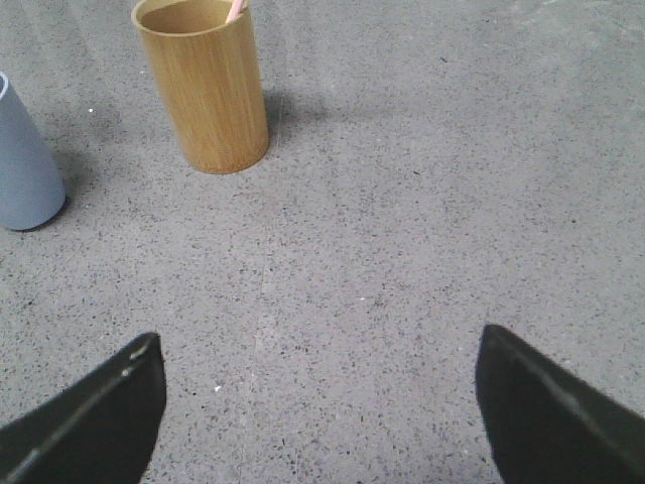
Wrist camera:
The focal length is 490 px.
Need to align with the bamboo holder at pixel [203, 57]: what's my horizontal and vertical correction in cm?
Left by 8.5 centimetres; up by 6.1 centimetres
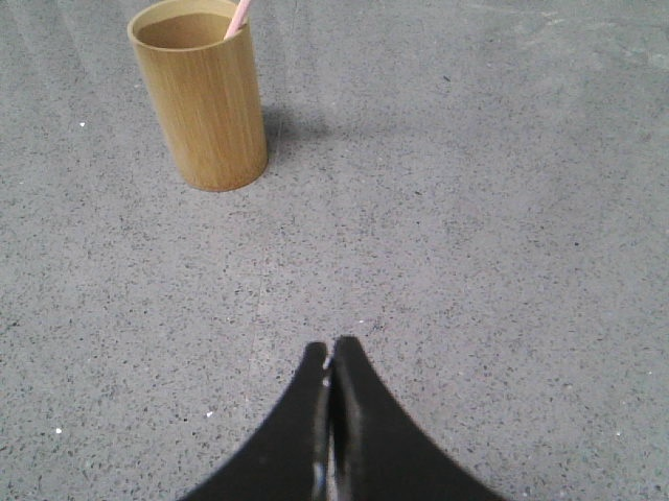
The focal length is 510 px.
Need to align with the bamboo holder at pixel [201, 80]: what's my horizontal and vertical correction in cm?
Left by 9.4 centimetres; up by 4.8 centimetres
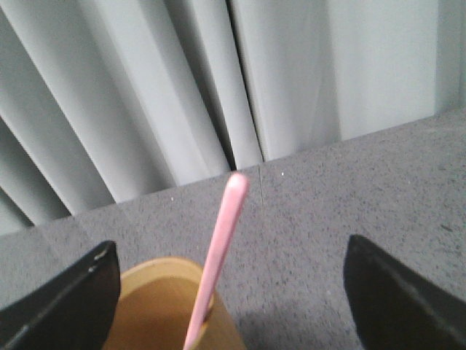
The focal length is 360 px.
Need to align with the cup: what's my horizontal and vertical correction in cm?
Left by 4.9 centimetres; down by 8.1 centimetres
